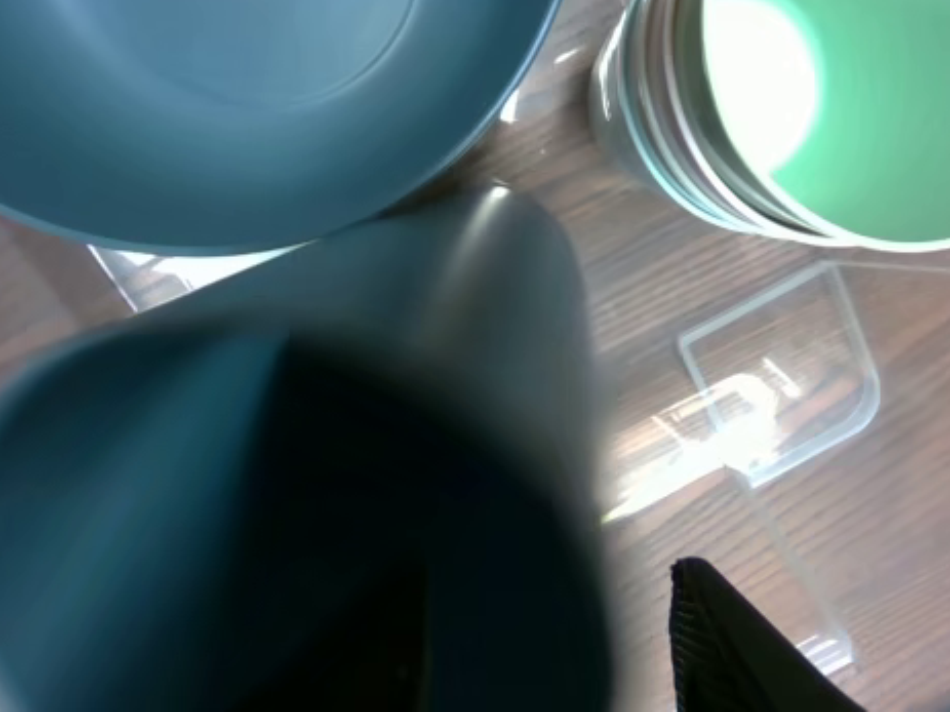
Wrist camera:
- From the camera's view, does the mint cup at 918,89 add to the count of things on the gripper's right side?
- Yes.
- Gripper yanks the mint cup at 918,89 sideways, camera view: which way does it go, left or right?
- Left.
